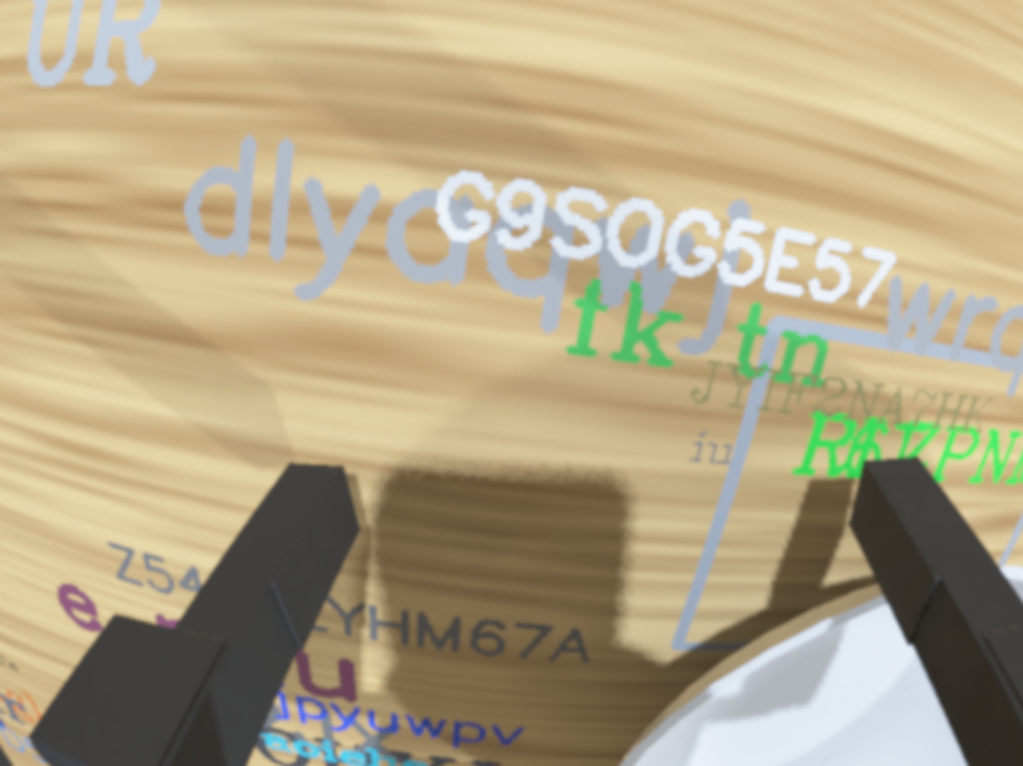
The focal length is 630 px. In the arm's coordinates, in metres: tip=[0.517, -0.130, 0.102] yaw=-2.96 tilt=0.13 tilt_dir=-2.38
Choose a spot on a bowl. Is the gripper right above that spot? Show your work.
Bowl: pixel (807, 726)
Going straight down, the gripper lands at: (596, 469)
Error right in the image: about 0.059 m
Error up in the image: about -0.092 m
Image right, in the arm's axes = (cos(yaw), sin(yaw)) = (cos(-2.96), sin(-2.96)) = (-0.984, -0.181)
Image up, in the arm's axes = (-sin(yaw), cos(yaw)) = (0.181, -0.984)
Move = error right * image right + error up * image up = 0.059 * (-0.984, -0.181) + (-0.092) * (0.181, -0.984) = (-0.075, 0.080) m
Goal = tip + move = (0.517, -0.130) + (-0.075, 0.080) = (0.442, -0.050) m
Length of the move = sqrt((-0.075)^2 + 0.080^2) = 0.110 m
Lined up (within 0.02 m)? 0.110 >= 0.02, so no
